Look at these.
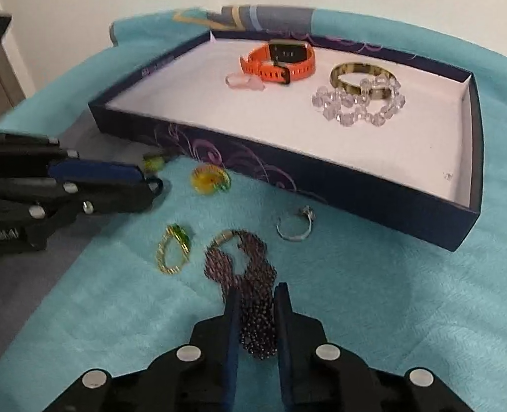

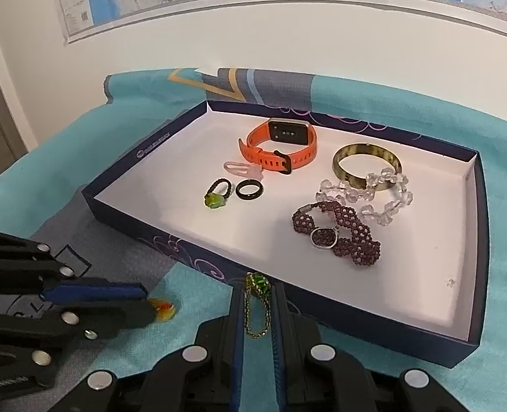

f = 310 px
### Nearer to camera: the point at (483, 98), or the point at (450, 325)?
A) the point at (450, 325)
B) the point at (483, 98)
A) the point at (450, 325)

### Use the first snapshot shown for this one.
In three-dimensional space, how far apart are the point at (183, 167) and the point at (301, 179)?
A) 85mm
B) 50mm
A) 85mm

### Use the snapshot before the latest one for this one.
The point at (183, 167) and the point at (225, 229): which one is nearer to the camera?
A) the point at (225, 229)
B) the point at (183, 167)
A) the point at (225, 229)

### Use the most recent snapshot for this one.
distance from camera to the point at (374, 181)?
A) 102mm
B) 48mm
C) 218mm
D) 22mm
C) 218mm

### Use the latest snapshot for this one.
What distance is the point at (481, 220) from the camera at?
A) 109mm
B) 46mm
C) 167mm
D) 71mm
C) 167mm

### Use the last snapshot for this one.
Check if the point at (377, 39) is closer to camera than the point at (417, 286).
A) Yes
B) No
B) No

